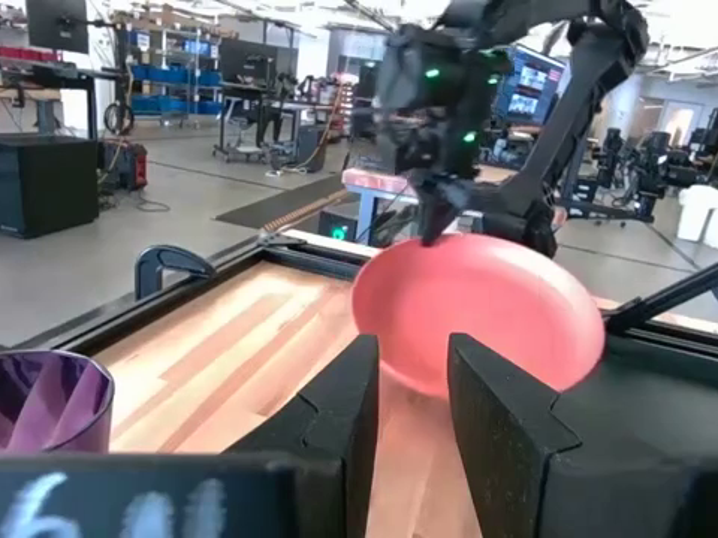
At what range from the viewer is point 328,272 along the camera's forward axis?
736 millimetres

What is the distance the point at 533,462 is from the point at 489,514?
22mm

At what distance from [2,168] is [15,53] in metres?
0.913

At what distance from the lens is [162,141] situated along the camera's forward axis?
5506 mm

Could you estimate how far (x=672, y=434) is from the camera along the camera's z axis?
447mm

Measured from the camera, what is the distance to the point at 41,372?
25.9 cm

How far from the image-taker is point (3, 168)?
295.1cm

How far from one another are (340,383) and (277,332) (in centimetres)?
48.1

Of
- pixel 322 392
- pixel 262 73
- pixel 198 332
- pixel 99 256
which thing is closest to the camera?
pixel 322 392

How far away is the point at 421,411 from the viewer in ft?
1.448

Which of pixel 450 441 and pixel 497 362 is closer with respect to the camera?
pixel 497 362

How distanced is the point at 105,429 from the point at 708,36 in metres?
5.318

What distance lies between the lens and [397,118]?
1.542 ft

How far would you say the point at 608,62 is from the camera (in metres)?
0.599

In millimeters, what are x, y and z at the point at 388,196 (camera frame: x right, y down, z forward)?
(110, -269, 1801)

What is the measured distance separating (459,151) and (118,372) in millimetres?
392

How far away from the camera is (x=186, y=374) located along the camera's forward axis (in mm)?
451

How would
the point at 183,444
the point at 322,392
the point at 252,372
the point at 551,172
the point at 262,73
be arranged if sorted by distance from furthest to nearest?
1. the point at 262,73
2. the point at 551,172
3. the point at 252,372
4. the point at 183,444
5. the point at 322,392

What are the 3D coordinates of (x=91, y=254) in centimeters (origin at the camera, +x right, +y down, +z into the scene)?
(-158.1, -8.4, 290.8)

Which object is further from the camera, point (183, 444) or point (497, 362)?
point (183, 444)

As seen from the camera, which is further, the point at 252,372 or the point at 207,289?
the point at 207,289

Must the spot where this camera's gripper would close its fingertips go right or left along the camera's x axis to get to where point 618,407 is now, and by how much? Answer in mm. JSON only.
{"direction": "right", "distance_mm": 251}

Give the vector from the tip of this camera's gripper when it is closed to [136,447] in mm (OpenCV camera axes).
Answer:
(-176, 111, 247)

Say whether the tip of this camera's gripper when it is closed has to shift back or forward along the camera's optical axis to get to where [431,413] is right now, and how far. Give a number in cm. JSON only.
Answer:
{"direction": "forward", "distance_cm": 33.2}

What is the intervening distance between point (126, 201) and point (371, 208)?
2919mm

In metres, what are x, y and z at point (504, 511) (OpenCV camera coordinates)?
(0.022, 0.037, 0.072)

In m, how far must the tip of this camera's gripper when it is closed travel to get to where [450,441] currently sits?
0.328
